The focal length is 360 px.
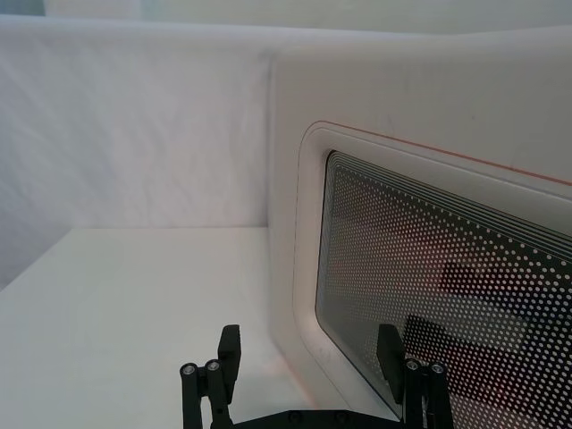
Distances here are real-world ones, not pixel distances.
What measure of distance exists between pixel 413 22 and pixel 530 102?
1.840ft

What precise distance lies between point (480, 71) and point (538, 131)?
0.03 m

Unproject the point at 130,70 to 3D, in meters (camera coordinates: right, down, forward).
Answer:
(-0.212, -0.193, 0.468)

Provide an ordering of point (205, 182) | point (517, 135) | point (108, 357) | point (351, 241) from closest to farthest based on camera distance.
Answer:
point (517, 135)
point (351, 241)
point (108, 357)
point (205, 182)

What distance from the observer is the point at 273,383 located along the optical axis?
0.29m

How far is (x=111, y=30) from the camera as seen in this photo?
44.9 cm

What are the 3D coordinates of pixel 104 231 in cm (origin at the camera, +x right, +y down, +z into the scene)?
(-28.7, 2.5, 54.6)

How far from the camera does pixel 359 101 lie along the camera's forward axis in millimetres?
170

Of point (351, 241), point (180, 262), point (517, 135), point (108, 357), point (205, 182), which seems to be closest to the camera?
point (517, 135)

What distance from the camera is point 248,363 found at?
1.031 ft

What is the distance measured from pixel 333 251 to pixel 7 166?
20.50 inches

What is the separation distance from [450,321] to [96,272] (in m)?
0.42

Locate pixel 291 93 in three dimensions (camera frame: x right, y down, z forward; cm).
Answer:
(0.2, -7.8, 22.7)

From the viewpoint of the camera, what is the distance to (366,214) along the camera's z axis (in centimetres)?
19.2

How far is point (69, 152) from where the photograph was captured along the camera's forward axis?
0.50 m

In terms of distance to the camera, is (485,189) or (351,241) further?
(351,241)

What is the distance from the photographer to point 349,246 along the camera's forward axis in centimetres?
21.3

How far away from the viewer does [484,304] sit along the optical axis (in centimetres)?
13.6

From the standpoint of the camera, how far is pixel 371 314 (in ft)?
0.67

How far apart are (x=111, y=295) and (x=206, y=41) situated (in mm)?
339

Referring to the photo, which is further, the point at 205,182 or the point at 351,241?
the point at 205,182

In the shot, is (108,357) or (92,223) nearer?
(108,357)

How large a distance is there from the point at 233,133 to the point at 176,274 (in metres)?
0.21
